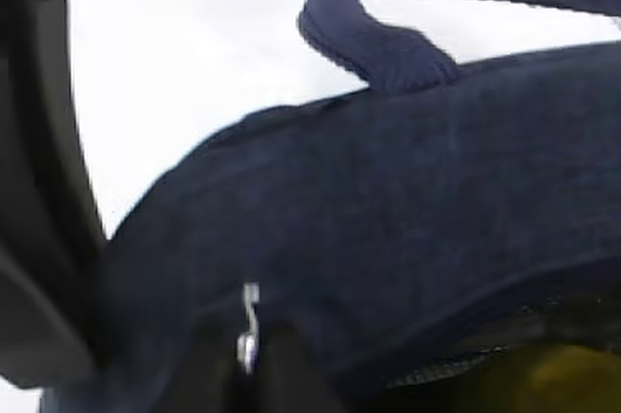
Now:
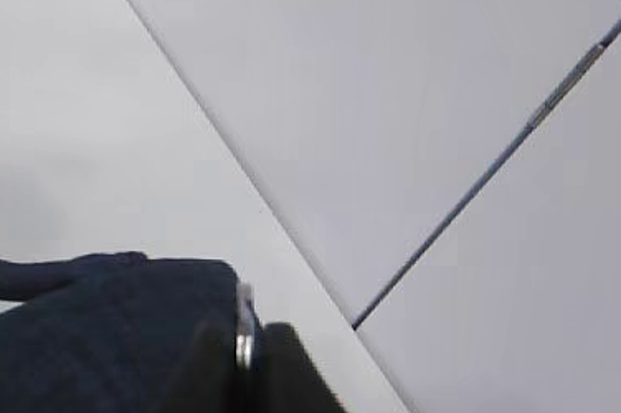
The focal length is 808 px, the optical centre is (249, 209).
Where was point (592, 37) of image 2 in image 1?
out of view
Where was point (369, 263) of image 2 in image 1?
out of view
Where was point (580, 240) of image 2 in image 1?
out of view
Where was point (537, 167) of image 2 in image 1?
out of view
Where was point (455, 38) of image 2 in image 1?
out of view
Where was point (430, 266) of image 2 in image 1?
out of view
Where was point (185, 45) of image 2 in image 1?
out of view
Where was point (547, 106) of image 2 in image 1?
out of view
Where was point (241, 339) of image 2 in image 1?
on the gripper
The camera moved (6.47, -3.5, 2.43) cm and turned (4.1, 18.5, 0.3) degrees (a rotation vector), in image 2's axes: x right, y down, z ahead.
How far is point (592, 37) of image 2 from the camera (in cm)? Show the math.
Match in image 1: out of view, so can't triangulate
Estimated depth ≈ 32.1 cm
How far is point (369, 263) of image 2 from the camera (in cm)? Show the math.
Match in image 1: out of view, so can't triangulate
Estimated depth ≈ 44.1 cm
